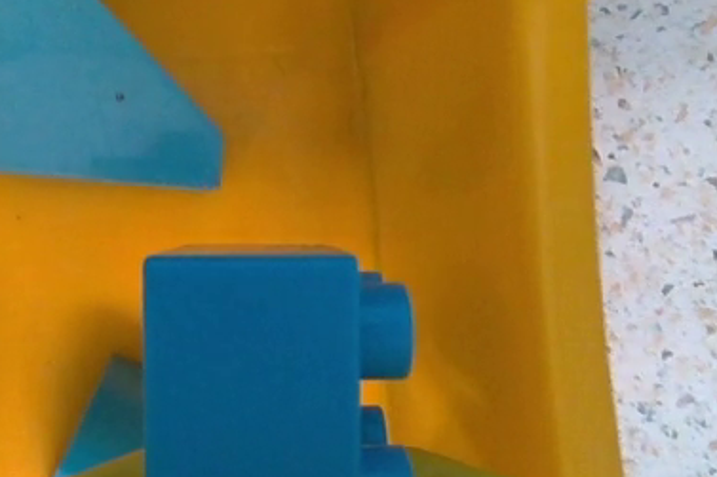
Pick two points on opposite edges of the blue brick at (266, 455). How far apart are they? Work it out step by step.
Actual size ≈ 2.5 cm
Opposite edges: (145, 455), (406, 455)
Apparent size = 406 - 145 = 261 px
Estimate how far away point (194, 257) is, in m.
0.065
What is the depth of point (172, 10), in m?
0.155
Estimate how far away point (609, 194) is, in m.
0.172
